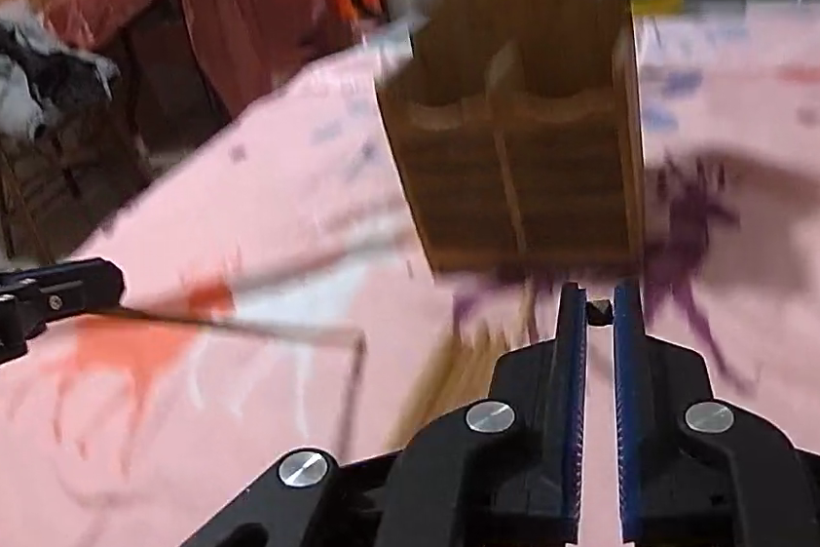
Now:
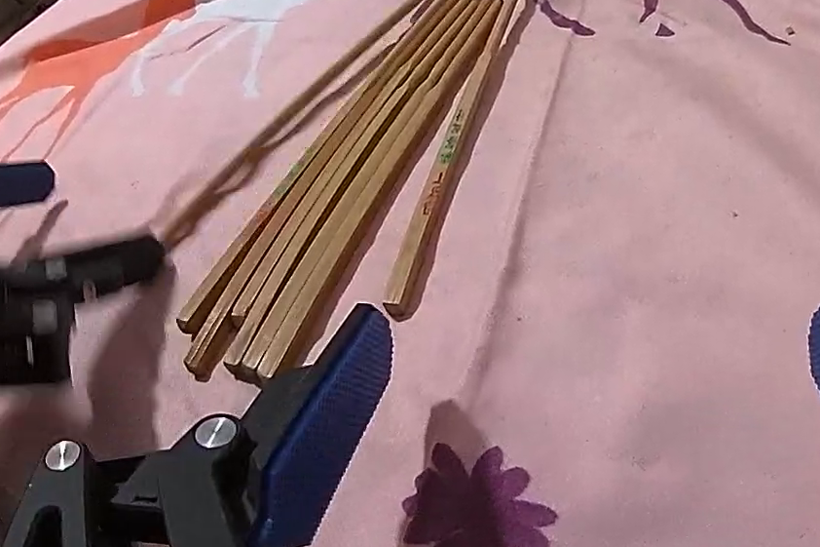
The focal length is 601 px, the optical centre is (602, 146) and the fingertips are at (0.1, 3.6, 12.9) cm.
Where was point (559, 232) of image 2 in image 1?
out of view
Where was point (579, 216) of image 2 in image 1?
out of view
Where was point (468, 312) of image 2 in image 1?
out of view
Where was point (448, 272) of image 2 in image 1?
out of view
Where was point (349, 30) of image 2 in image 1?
[378, 371]
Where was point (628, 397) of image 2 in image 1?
out of view
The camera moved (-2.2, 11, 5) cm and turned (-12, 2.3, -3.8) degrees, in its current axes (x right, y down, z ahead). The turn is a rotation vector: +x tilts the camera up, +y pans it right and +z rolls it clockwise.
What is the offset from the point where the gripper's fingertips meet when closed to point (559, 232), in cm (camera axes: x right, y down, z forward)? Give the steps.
Same point in image 1: out of view, so can't triangulate
Depth ≈ 17.1 cm
Right of the camera = (x - centre x) · depth / focal length = (559 - 602) · 17.1 / 601 = -1.2 cm
Down from the camera = (y - centre y) · depth / focal length = (232 - 146) · 17.1 / 601 = 2.4 cm
From the fingertips = (right, down, depth) - fingertips = (-1.2, 2.4, 17.1) - (0.1, 3.6, 12.9) = (-1.3, -1.2, 4.2) cm
Between the fingers? no
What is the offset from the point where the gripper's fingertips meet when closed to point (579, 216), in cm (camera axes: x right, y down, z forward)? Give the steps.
Same point in image 1: out of view, so can't triangulate
Depth ≈ 17.5 cm
Right of the camera = (x - centre x) · depth / focal length = (579 - 602) · 17.5 / 601 = -0.7 cm
Down from the camera = (y - centre y) · depth / focal length = (216 - 146) · 17.5 / 601 = 2.0 cm
From the fingertips = (right, down, depth) - fingertips = (-0.7, 2.0, 17.5) - (0.1, 3.6, 12.9) = (-0.8, -1.6, 4.6) cm
Between the fingers? no
